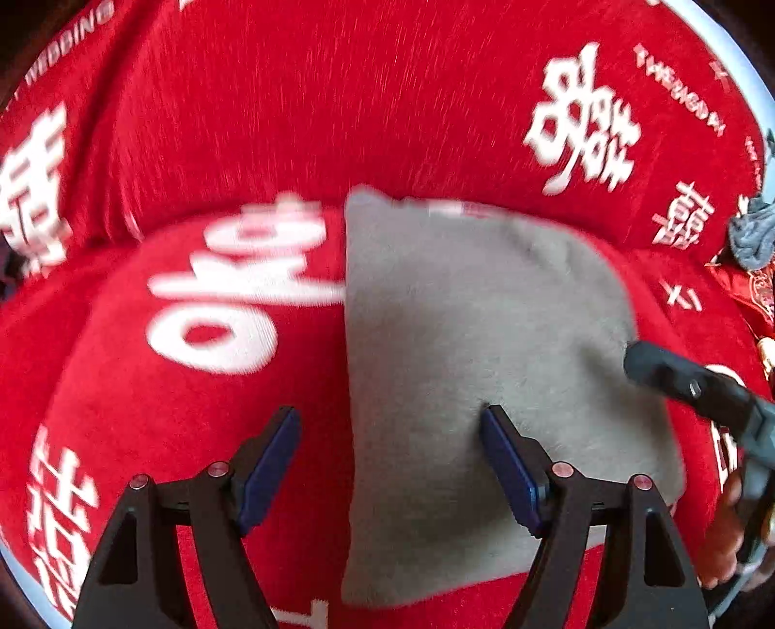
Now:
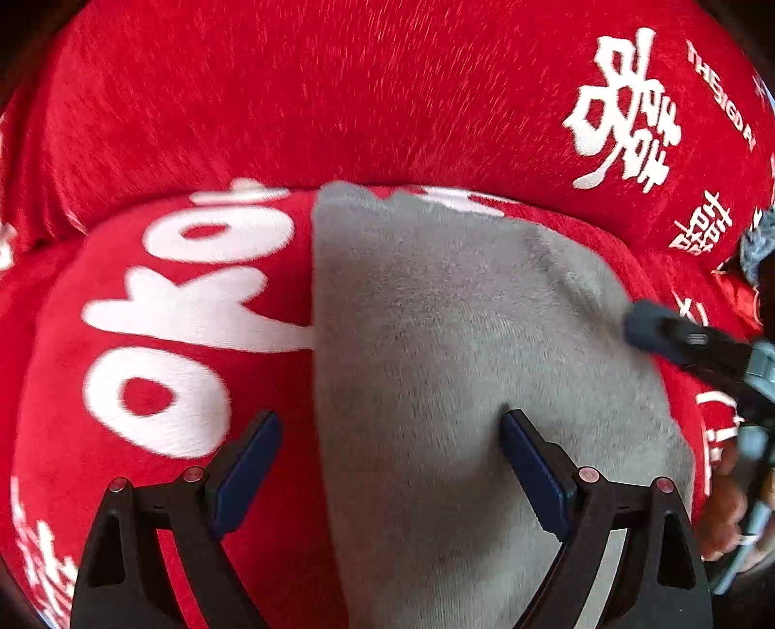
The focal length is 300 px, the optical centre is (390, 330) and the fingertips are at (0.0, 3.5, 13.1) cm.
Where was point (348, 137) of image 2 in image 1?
[364, 163]
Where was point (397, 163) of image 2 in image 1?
[402, 181]
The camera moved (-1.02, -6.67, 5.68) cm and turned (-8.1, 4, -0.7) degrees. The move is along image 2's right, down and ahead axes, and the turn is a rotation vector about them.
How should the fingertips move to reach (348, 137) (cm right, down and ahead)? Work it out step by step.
Match in image 1: (364, 163)
Lens distortion: large, but it mostly cancels out here
Without the rotation = (364, 163) rotated by (8.1, -4, 0.7) degrees = (342, 100)
Shift in y = 100 − 137 = -37 px
Pixels from centre = 100 − 330 = -230 px
Depth = (focal length × move down − pixels from centre × move ahead) / shift = (300 × (-6.67) − (-230) × 5.68) / (-37) = (-2001 − (-1306.4)) / (-37) = -694.6 / (-37) = 18.8 cm
Right of the camera ≈ -3.1 cm
Down from the camera ≈ -14.4 cm
From the fingertips = (right, down, depth) − fingertips = (-3.1, -14.4, 18.8) − (0.0, 3.5, 13.1) = (-3.1, -17.9, 5.7) cm
Would closing now pinch that exact spot? no
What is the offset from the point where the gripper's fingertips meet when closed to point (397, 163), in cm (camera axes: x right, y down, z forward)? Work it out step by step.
Match in image 1: (402, 181)
Lens distortion: large, but it mostly cancels out here
Without the rotation = (402, 181) rotated by (8.1, -4, 0.7) degrees = (383, 124)
Shift in y = 124 − 163 = -39 px
Pixels from centre = 124 − 330 = -206 px
Depth = (focal length × move down − pixels from centre × move ahead) / shift = (300 × (-6.67) − (-206) × 5.68) / (-39) = (-2001 − (-1170.08)) / (-39) = -830.92 / (-39) = 21.3 cm
Right of the camera ≈ 0.6 cm
Down from the camera ≈ -13.3 cm
From the fingertips = (right, down, depth) − fingertips = (0.6, -13.3, 21.3) − (0.0, 3.5, 13.1) = (0.6, -16.8, 8.2) cm
Would closing now pinch that exact spot? no
